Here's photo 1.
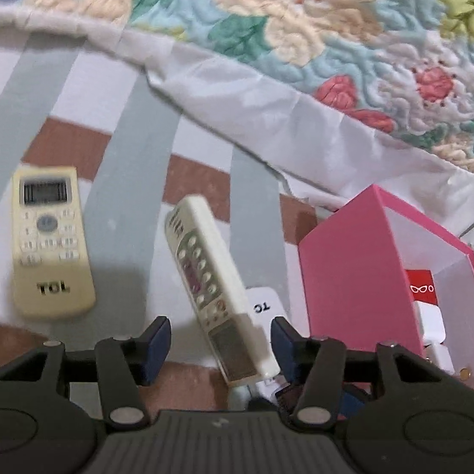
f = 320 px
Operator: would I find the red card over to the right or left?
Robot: right
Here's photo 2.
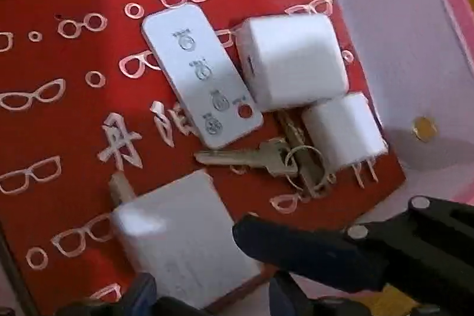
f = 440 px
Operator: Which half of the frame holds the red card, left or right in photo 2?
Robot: left
